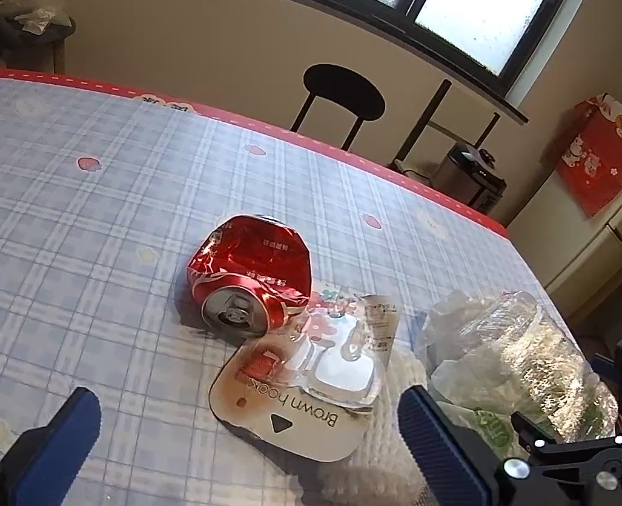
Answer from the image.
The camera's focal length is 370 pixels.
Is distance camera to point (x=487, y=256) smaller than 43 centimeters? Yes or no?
No

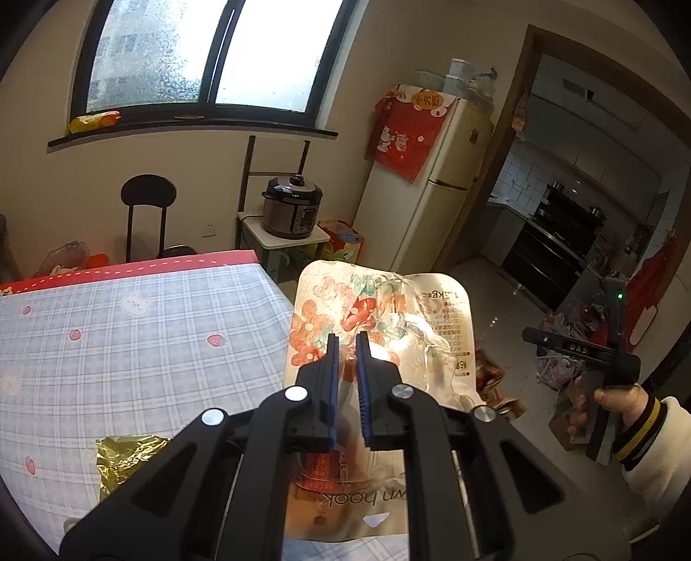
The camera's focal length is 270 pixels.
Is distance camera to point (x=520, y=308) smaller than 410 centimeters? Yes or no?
Yes

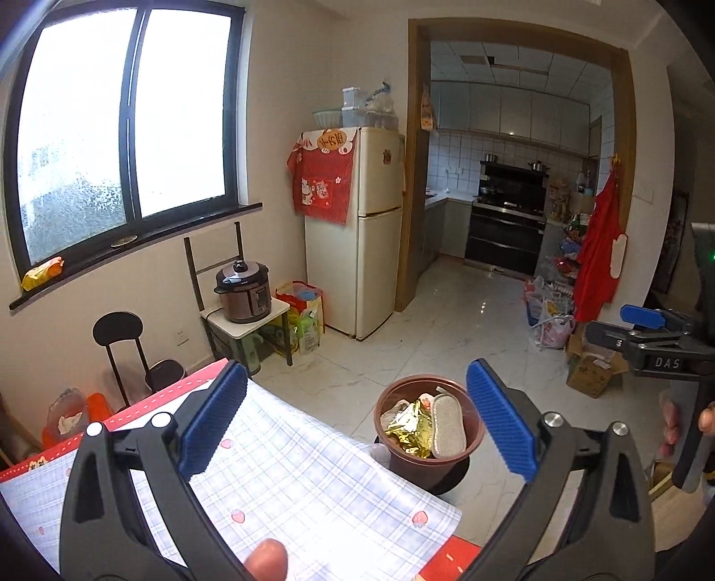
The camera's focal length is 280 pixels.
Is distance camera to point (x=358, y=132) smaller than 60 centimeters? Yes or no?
No

